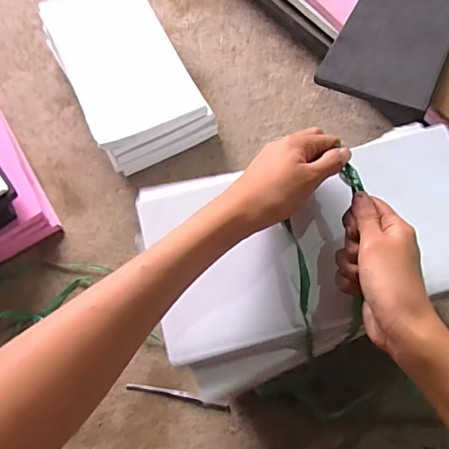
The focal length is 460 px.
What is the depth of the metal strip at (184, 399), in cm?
55.9
